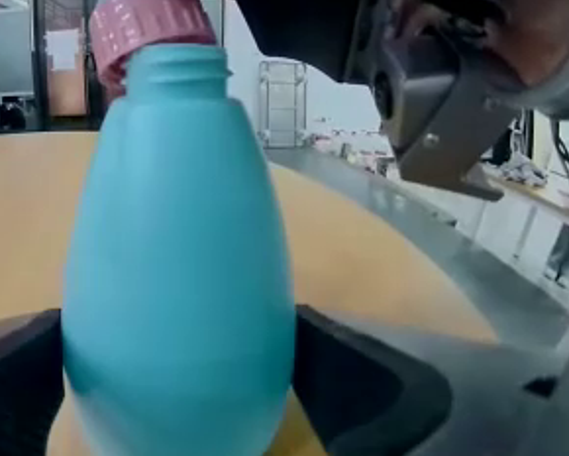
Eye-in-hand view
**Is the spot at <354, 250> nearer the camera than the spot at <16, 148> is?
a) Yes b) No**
a) Yes

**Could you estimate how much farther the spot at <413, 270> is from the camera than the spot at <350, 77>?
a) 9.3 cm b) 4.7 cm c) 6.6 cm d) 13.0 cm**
d) 13.0 cm

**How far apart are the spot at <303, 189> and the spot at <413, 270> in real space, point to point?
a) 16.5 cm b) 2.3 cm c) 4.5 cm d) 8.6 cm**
a) 16.5 cm

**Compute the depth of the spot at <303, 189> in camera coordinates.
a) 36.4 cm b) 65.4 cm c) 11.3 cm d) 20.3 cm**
a) 36.4 cm

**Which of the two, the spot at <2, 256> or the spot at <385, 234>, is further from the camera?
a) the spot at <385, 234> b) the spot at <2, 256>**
a) the spot at <385, 234>

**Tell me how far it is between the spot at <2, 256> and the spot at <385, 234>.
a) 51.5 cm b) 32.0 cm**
b) 32.0 cm

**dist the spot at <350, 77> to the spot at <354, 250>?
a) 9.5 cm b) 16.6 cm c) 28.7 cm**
b) 16.6 cm

